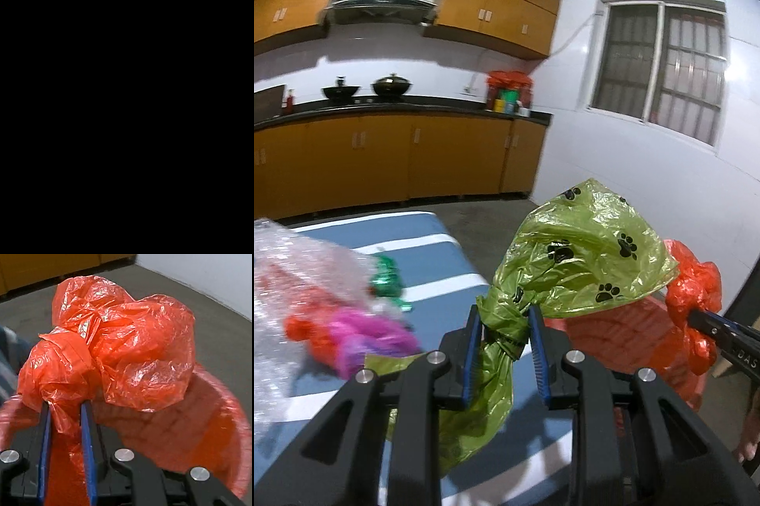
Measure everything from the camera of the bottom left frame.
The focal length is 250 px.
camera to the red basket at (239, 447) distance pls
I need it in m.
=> I'd say 0.23 m.
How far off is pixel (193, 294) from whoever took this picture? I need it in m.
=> Roughly 1.59 m from the viewpoint.
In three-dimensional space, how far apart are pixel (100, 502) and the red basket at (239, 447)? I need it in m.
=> My estimate is 0.21 m.
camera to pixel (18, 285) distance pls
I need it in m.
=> Approximately 1.59 m.
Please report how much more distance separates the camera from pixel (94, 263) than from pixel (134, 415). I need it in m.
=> 1.43 m, approximately.
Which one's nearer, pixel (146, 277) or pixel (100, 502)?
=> Pixel (100, 502) is in front.
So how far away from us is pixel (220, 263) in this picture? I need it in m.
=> Estimated at 1.33 m.
